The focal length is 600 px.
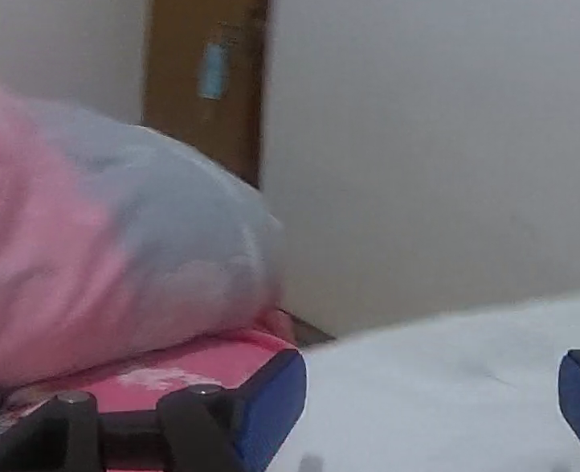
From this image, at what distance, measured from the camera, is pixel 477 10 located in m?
1.348

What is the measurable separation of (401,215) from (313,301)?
0.555m

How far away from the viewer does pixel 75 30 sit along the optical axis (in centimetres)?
201.9

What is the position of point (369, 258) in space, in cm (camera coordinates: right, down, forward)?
(23.4, 6.7, 176.2)

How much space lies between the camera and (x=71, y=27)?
2.010 m

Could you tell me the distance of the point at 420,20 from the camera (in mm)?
1527

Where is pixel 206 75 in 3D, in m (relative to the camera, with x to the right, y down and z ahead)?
(-0.307, -0.551, 2.036)

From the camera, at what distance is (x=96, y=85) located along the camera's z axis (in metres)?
2.142

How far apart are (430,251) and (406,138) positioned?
1.041 ft

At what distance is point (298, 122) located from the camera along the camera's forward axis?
205.7 cm

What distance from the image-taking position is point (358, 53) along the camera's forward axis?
1.768 m

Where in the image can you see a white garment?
(451,395)

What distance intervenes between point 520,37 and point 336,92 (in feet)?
2.426

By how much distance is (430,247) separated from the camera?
5.015 ft
